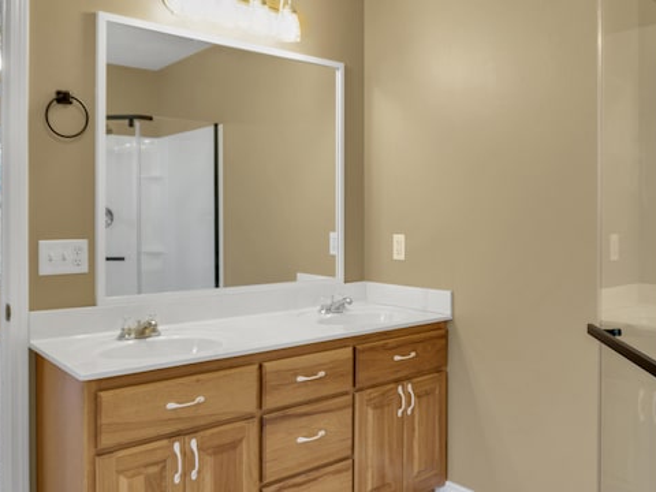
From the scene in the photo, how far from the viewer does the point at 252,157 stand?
8.64 ft

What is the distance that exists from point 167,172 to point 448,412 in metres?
1.57

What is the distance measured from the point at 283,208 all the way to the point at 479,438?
132 cm

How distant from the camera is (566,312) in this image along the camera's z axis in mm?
2139

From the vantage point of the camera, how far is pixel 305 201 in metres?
2.79

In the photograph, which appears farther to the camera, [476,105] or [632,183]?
[476,105]

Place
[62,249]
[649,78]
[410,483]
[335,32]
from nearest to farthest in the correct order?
[649,78], [62,249], [410,483], [335,32]

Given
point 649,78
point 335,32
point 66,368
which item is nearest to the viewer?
point 649,78

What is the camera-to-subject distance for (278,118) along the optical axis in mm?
2699

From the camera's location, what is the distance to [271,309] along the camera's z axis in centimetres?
263

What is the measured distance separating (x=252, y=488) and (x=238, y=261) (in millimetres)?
982

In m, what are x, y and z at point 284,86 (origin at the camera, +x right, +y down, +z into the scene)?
(-0.20, -0.73, 2.68)

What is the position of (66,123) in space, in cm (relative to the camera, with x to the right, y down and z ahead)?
(-92, -43, 204)

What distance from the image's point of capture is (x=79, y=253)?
207 centimetres

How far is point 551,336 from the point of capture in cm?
219

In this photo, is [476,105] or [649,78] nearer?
[649,78]

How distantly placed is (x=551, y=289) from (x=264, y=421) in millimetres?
1152

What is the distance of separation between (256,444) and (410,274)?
1.14m

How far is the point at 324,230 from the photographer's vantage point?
284 centimetres

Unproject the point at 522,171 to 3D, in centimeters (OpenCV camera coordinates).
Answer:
(75, -29, 226)

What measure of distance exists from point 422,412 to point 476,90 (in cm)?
135

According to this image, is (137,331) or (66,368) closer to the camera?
(66,368)

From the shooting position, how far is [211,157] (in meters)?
2.50
